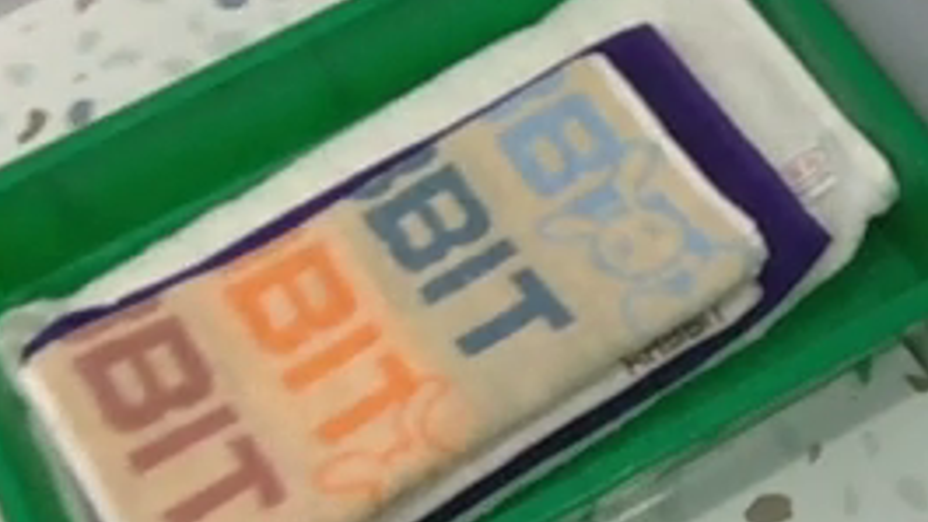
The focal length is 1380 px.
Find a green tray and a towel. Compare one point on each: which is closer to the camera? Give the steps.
Green tray: at (22, 236), depth ≈ 56.3 cm
Towel: at (271, 394), depth ≈ 50.9 cm
Comparison: 50.9 < 56.3
Closer to the camera: towel
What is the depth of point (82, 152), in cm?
55.0
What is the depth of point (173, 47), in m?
0.642
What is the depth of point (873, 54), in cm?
55.5
